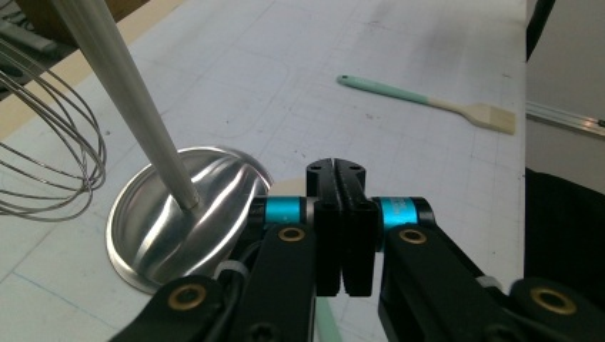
Point (69, 164) sits three hundred three millimetres from the camera.
The distance between the lens and point (568, 188) is four hundred fifteen millimetres.
Point (270, 67) has a depth from the camera of three hundred ninety-three millimetres.
The distance between the lens and point (283, 201) is eighty-six millimetres.
Seen from the camera, point (577, 244) lies at a depth of three hundred seventy millimetres.
The camera's distance to point (120, 134) comes out to three hundred twenty-seven millimetres.
The distance separating point (270, 67) and point (69, 164) is roughly two hundred forty-four millimetres.
